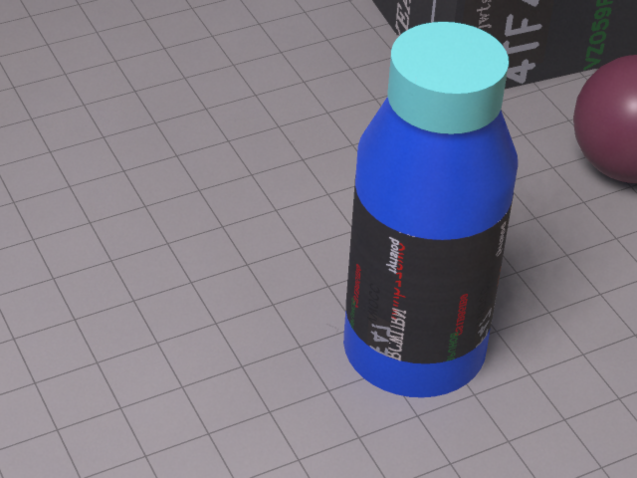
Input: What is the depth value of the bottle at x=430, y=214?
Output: Approx. 404 millimetres.
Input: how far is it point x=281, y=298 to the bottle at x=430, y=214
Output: Approx. 91 millimetres.
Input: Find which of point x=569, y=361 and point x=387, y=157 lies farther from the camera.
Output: Point x=569, y=361.
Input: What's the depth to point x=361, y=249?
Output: Approx. 428 millimetres.
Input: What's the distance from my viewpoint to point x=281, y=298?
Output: Approx. 481 millimetres.
